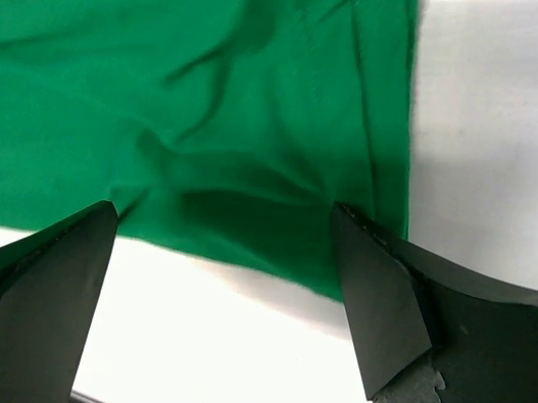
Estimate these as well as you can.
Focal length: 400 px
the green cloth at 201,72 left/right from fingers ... 9 mm left
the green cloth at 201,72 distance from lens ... 154 mm
